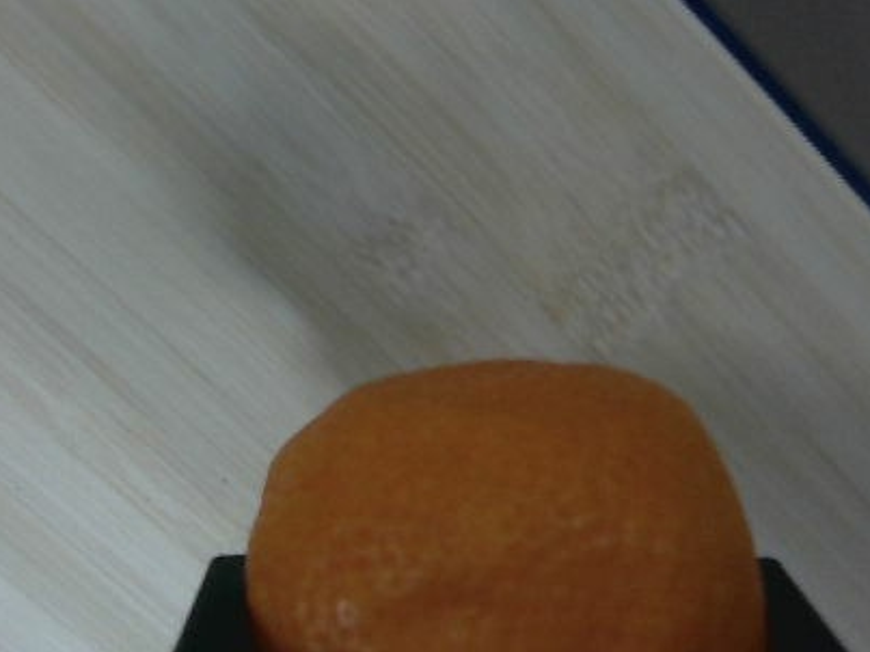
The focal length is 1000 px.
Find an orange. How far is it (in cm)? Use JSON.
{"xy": [504, 558], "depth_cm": 11.7}
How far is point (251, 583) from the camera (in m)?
0.13
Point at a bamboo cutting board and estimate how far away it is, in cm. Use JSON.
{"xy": [186, 78], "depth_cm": 18.7}
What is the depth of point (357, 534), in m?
0.12
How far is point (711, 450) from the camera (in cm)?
14.4
